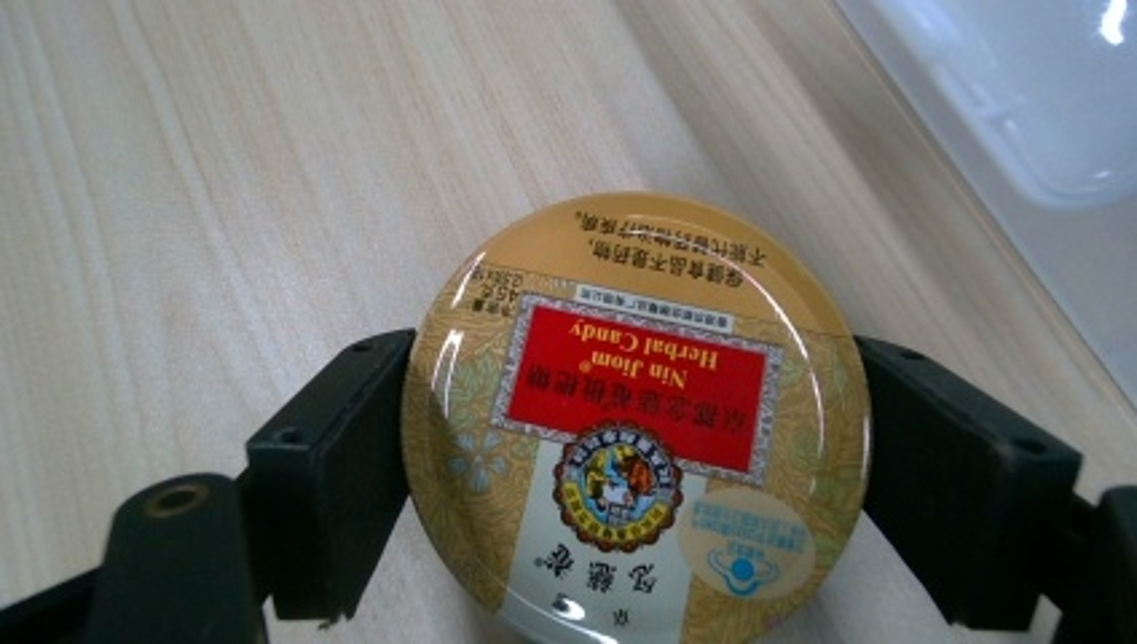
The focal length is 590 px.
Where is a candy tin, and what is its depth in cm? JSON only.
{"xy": [636, 395], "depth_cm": 7.9}
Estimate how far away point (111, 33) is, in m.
0.144
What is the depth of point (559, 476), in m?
0.077
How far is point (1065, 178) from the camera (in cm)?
6.7
